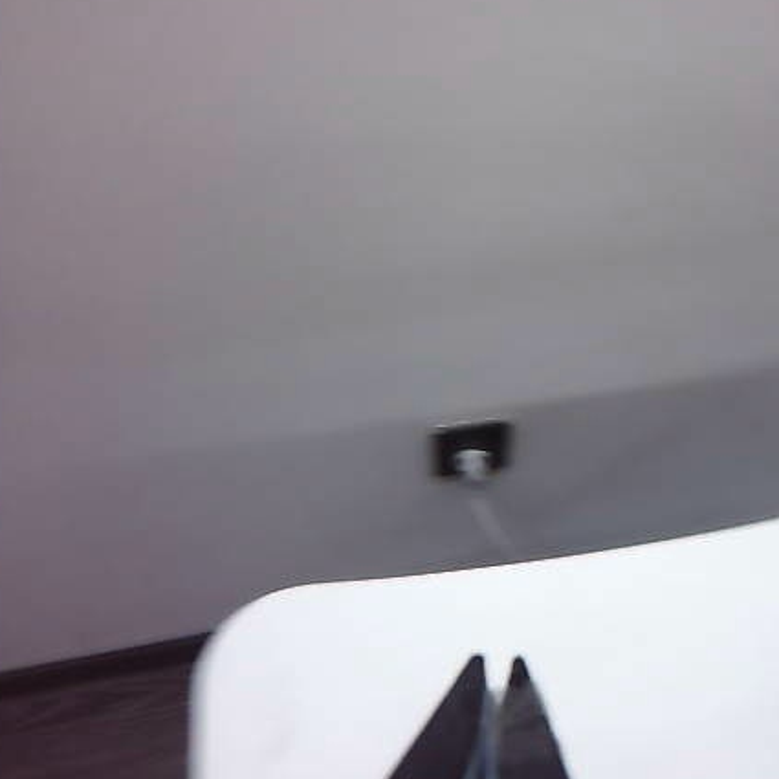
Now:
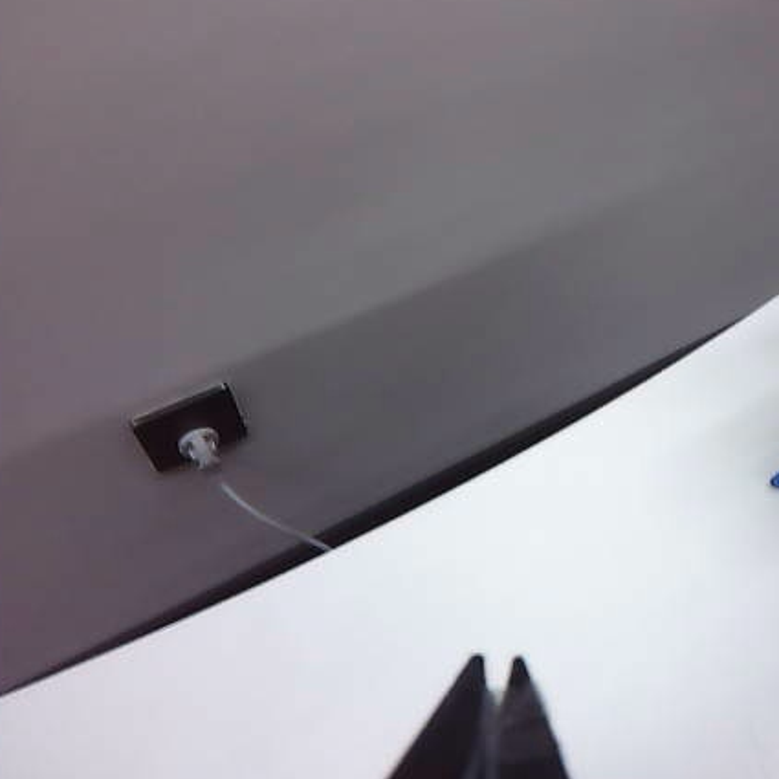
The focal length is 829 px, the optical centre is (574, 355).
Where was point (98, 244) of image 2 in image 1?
[468, 294]
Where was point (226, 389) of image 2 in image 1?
[511, 424]
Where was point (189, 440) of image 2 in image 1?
[462, 457]
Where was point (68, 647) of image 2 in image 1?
hidden
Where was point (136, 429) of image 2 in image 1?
[431, 436]
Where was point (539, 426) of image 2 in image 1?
hidden
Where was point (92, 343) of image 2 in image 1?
[434, 365]
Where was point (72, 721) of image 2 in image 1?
[435, 608]
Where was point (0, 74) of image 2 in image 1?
[461, 166]
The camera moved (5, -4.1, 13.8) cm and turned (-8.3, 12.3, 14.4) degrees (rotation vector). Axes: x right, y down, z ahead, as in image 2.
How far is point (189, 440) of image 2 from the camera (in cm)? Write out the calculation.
Match in image 1: (462, 457)
Lens distortion: small
Corrected for the turn = (462, 457) rotated by (8.3, -12.3, -14.4) degrees = (292, 388)
Disparity in x = 292 − 189 = 103 px
Pixels from centre = 292 − 574 = -282 px
Depth = (focal length × move right − pixels from centre × move ahead) / disparity = (829 × 5 − (-282) × 13.8) / 103 = (4145 − (-3891.6)) / 103 = 8036.6 / 103 = 78.0 cm
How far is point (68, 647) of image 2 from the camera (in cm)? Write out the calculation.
Match in image 1: hidden, so can't triangulate
Depth by eye ≈ 91.5 cm
